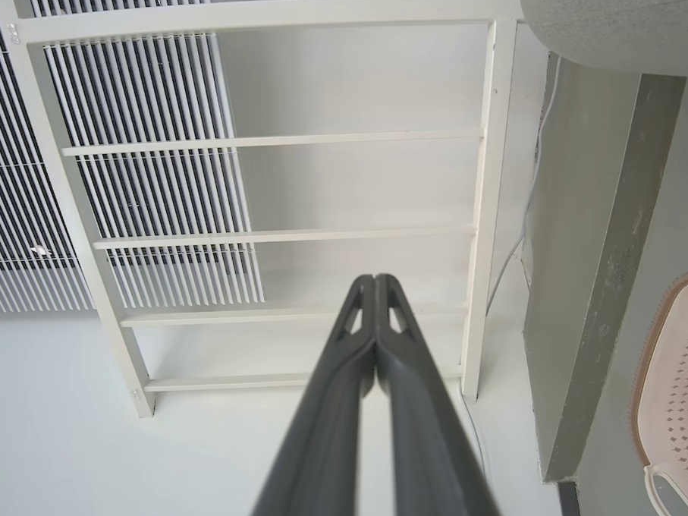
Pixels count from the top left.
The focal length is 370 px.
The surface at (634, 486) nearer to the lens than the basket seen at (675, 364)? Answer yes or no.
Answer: no
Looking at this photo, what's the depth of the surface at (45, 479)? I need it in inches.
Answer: The depth is 35.7 in.
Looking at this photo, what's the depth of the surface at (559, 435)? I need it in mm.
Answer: The camera is 843 mm from the surface at (559, 435).
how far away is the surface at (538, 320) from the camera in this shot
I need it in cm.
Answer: 80.2 cm or so.
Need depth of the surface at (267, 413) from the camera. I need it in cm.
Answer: 95.2 cm.
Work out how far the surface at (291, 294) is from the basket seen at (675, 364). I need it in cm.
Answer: Best guess: 79.9 cm.
